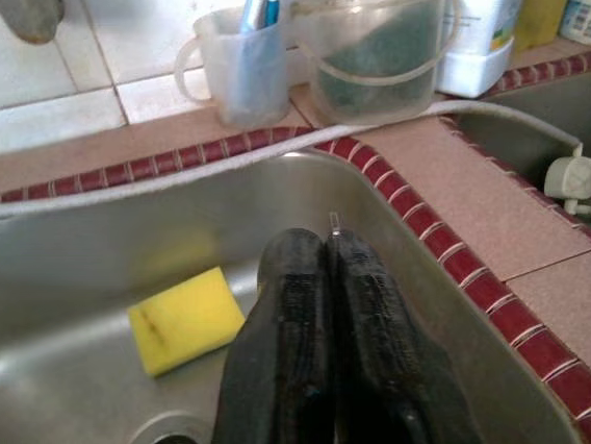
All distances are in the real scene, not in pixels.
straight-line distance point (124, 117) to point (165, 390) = 24.4 centimeters
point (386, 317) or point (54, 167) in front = point (386, 317)
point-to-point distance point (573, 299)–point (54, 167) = 36.5 centimeters
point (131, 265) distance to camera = 36.3 centimeters
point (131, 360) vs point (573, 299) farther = point (131, 360)
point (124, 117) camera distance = 37.2 centimeters
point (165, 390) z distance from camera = 35.5 centimeters
